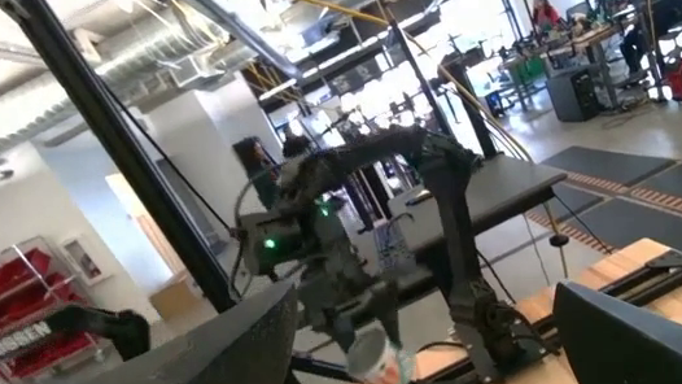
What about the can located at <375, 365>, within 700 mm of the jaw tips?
yep
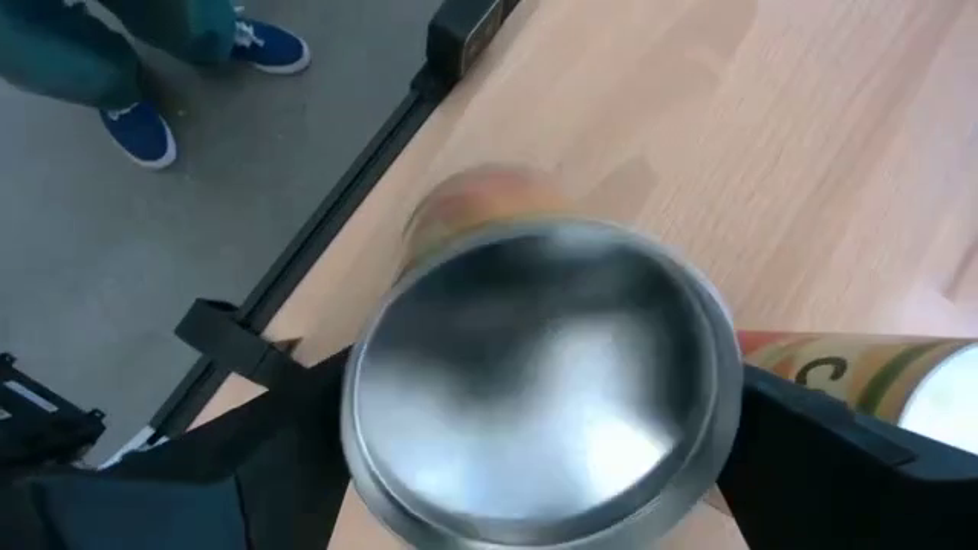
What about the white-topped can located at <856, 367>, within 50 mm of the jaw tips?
nope
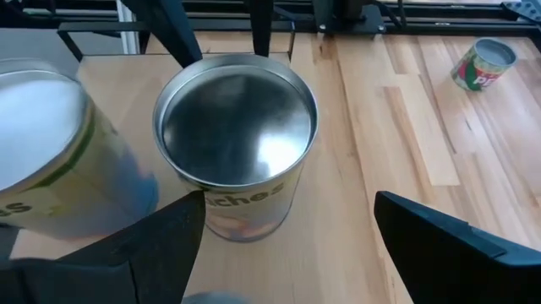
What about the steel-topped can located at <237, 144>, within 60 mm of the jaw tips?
yep
